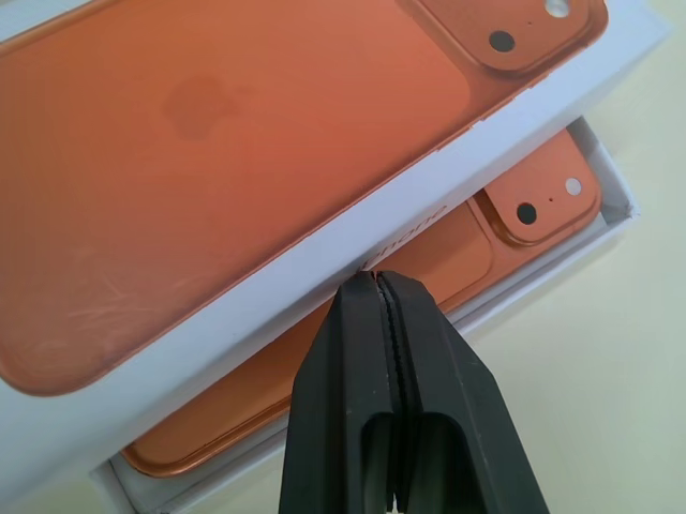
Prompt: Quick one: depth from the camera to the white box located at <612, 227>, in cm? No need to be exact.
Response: 15 centimetres.

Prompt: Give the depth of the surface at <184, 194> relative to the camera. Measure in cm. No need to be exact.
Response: 9 centimetres.

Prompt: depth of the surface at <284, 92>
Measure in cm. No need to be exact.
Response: 9 centimetres.

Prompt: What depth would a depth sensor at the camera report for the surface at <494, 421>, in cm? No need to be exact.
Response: 6 centimetres.

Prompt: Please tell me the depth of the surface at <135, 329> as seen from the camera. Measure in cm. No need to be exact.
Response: 8 centimetres.

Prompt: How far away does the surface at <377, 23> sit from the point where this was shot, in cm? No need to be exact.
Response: 10 centimetres.

